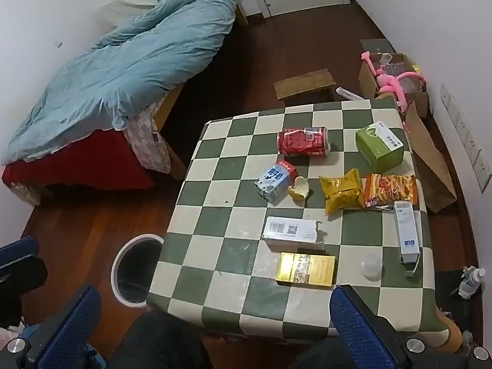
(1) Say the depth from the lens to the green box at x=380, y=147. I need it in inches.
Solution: 17.7 inches, roughly.
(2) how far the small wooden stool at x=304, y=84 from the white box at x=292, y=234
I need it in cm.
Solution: roughly 89.3 centimetres
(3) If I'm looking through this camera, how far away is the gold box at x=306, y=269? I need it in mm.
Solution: Looks like 441 millimetres.
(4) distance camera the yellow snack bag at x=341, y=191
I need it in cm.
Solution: About 46.0 centimetres.
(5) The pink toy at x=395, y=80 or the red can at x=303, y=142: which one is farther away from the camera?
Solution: the pink toy
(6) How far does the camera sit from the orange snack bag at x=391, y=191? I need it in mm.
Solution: That's 430 millimetres.
